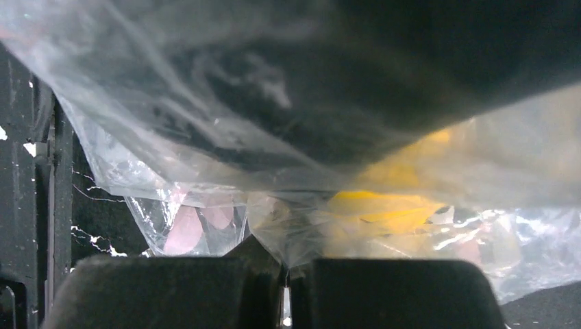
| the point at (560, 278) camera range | 6.3 inches. |
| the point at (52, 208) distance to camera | 9.0 inches. |
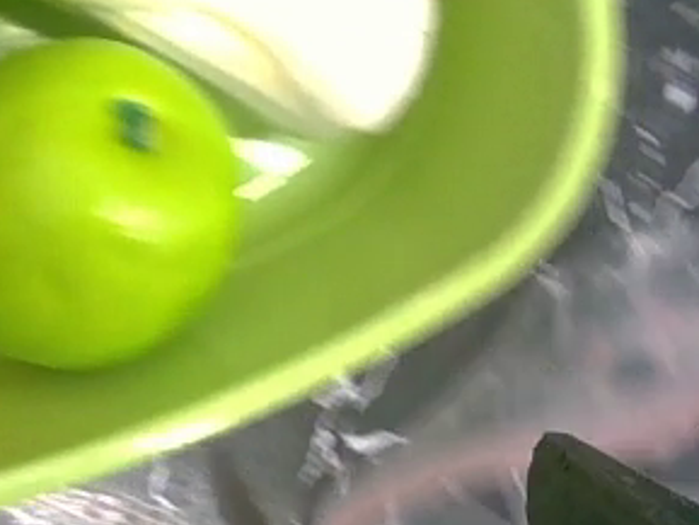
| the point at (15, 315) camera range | 8.9 inches. |
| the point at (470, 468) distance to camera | 14.2 inches. |
